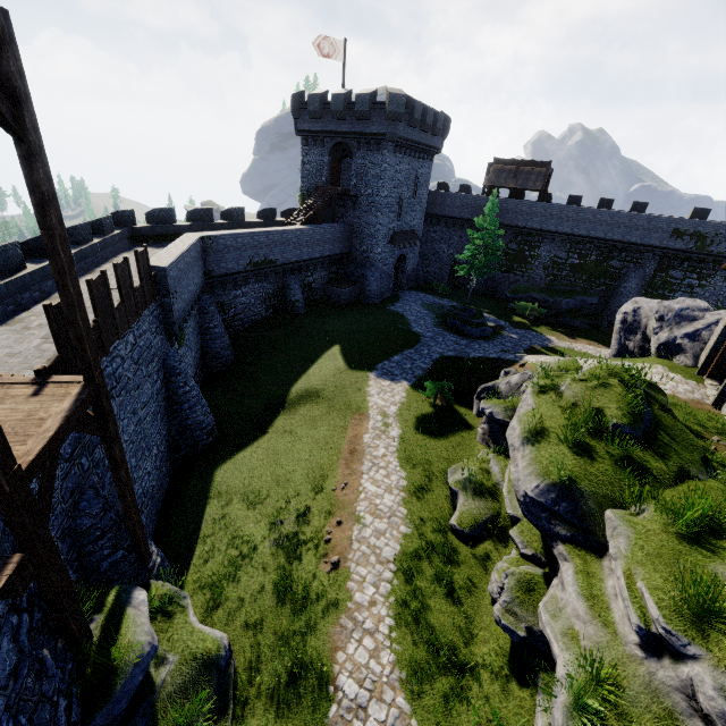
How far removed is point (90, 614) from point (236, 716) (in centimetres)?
419

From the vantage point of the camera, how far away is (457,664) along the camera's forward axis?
9.05 m

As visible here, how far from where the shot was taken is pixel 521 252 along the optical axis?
40.7 m

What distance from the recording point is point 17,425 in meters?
6.33

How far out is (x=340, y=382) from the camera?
2177 cm

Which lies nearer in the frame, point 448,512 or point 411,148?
point 448,512

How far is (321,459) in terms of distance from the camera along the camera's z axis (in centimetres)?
1667

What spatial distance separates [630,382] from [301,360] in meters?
18.2

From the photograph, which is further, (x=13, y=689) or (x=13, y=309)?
(x=13, y=309)

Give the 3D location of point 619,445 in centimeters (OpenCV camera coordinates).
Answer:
(683, 219, 966)

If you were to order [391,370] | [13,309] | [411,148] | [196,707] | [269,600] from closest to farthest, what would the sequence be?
[196,707] → [269,600] → [13,309] → [391,370] → [411,148]

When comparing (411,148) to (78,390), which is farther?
(411,148)

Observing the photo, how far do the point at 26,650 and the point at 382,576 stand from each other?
318 inches

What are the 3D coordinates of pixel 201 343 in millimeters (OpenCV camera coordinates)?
(-10736, -1318, 24109)

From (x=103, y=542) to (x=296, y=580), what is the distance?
543 centimetres

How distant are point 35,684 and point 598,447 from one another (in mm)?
12700

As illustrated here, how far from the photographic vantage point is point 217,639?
917cm

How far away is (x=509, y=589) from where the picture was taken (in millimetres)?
9125

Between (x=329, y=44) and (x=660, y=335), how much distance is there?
32.4 m

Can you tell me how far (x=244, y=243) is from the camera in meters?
25.0

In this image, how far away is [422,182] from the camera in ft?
123

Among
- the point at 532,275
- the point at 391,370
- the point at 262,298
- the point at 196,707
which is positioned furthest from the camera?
the point at 532,275

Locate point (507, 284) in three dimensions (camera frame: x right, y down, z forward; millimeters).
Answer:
(16958, -9244, 42562)
